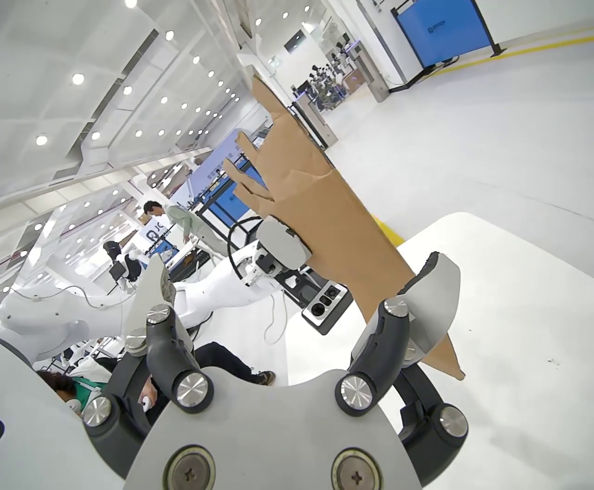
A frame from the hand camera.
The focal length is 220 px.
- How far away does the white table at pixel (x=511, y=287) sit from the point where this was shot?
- 35.4 centimeters
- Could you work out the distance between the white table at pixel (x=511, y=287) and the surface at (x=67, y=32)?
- 452.5 centimeters
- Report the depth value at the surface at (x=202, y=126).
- 567.5 centimeters
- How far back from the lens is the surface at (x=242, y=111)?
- 563.5 centimeters
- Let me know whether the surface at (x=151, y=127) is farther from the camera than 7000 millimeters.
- no
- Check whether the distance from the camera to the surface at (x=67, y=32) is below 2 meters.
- no
